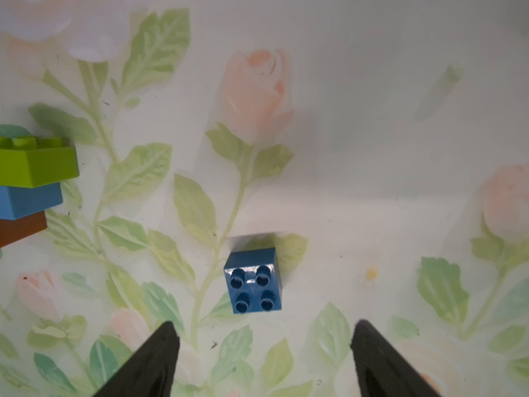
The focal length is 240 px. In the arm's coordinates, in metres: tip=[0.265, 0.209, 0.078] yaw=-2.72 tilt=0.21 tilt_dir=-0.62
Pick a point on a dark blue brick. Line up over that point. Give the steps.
Dark blue brick: pixel (254, 284)
Spot straight below the gripper: (276, 249)
Error right in the image ≈ -0.013 m
Error up in the image ≈ -0.015 m
Image right, in the arm's axes = (cos(yaw), sin(yaw)) = (cos(-2.72), sin(-2.72)) = (-0.912, -0.409)
Image up, in the arm's axes = (-sin(yaw), cos(yaw)) = (0.409, -0.912)
Move = error right × image right + error up × image up = -0.013 × (-0.912, -0.409) + (-0.015) × (0.409, -0.912) = (0.006, 0.019) m
Goal = tip + move = (0.265, 0.209) + (0.006, 0.019) = (0.271, 0.228) m
Distance to move = √(0.006² + 0.019²) = 0.01992 m
Lined up to begin with (within 0.02 m)? 0.01992 < 0.02, so yes
